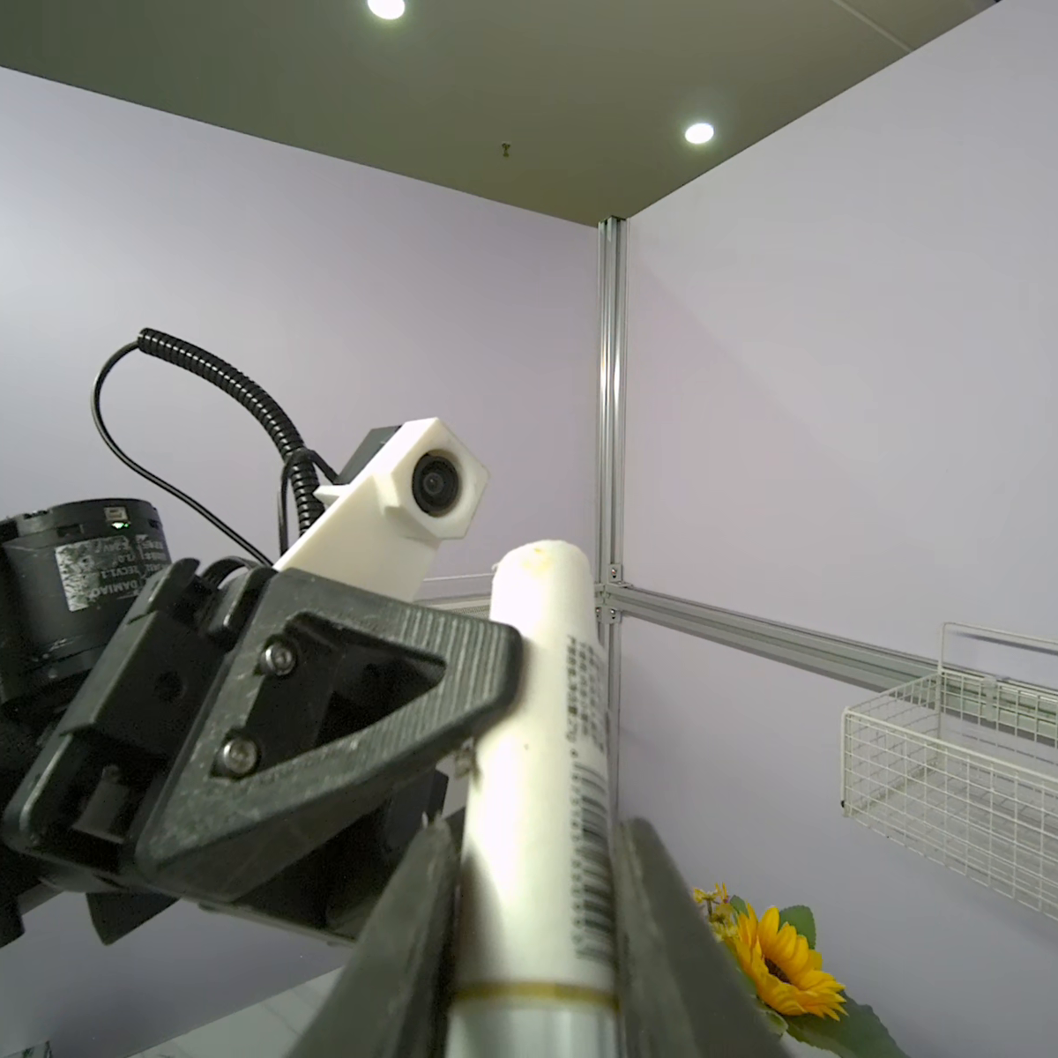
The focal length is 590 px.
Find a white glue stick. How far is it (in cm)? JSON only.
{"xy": [536, 905], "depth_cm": 7.5}
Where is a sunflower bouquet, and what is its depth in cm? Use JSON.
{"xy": [807, 1008], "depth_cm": 36.4}
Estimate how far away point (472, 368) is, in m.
0.840
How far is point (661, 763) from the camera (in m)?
0.894
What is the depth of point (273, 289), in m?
0.707
